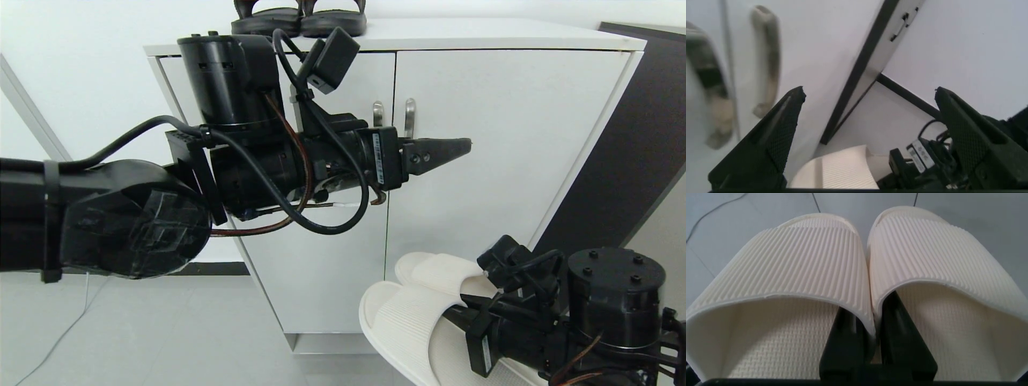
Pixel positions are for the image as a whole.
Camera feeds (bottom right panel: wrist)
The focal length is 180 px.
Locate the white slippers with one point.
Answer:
[809,278]

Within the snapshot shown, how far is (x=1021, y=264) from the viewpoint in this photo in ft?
0.992

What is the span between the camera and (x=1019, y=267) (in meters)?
0.301
